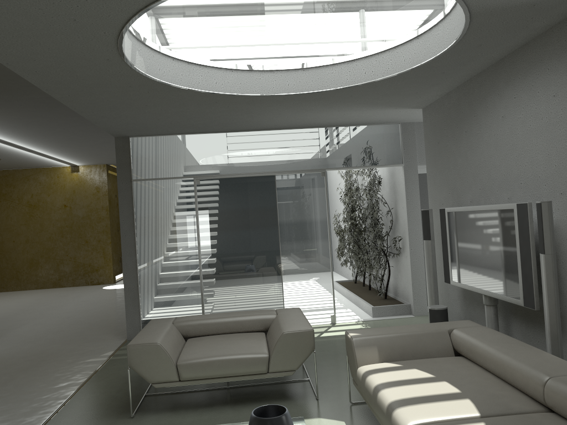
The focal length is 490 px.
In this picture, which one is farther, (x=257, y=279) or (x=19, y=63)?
(x=257, y=279)

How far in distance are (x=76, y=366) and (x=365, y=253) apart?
5.00 metres

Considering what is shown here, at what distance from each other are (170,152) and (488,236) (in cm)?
419

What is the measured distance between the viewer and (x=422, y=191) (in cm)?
705

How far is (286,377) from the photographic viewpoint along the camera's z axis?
14.9 feet

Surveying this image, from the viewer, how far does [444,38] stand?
3.81 meters

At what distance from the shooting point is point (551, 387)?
243 centimetres

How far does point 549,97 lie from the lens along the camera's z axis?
11.7ft

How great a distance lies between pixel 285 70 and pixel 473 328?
2924mm

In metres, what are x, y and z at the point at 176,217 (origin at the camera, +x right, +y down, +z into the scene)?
(-1.43, 0.07, 6.58)

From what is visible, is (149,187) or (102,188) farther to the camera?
(102,188)

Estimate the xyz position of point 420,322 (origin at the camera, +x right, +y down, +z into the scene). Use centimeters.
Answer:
(179, 144, 641)

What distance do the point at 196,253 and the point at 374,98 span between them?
3070 mm

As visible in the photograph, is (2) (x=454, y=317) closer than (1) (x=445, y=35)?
No

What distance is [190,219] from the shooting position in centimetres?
659

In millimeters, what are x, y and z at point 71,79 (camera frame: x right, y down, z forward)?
(-1709, -1070, 3962)

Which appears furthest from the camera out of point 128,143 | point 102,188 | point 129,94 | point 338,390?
point 102,188

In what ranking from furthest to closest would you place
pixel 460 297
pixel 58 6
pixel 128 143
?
pixel 128 143
pixel 460 297
pixel 58 6

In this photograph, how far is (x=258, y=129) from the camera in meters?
6.63

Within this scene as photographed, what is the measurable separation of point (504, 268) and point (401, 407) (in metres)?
1.80

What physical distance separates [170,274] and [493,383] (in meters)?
4.60

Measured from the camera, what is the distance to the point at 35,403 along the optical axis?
430 centimetres

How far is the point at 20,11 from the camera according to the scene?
270 cm
